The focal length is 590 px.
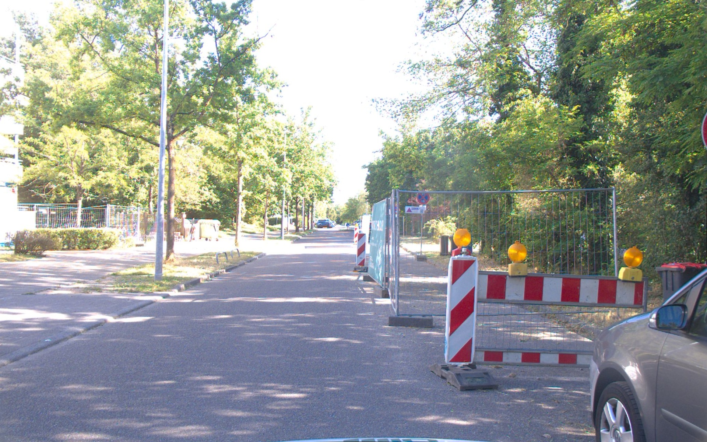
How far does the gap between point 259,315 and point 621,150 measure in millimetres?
6880

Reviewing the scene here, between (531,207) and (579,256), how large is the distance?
167 centimetres

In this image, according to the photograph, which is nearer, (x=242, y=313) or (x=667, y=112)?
(x=667, y=112)

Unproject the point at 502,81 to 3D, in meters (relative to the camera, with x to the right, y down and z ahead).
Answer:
(4.29, -3.88, 17.81)

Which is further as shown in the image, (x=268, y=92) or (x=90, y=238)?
(x=268, y=92)

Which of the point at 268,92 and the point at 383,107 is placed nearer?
the point at 383,107

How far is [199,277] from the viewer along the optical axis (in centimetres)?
1612

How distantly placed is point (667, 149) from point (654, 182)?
2.05m

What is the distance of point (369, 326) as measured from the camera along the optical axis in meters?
8.84

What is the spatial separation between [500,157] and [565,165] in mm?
1988

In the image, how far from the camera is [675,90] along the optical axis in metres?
6.90

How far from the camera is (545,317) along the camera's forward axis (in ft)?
33.2

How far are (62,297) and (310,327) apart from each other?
590 cm

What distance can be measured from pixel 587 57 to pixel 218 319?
6570 mm

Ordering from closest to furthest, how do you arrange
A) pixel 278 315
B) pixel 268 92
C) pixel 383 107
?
pixel 278 315 < pixel 383 107 < pixel 268 92

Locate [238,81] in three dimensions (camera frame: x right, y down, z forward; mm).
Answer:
(-3950, -4223, 19359)

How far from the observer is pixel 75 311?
10134 mm

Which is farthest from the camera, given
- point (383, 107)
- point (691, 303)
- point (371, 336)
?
point (383, 107)

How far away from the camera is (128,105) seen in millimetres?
17811

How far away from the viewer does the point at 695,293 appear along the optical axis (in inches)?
120

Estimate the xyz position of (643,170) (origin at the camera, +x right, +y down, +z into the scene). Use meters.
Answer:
(5.12, -0.81, 10.73)

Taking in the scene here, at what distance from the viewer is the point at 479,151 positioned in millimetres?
17264

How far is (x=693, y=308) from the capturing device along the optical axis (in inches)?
115
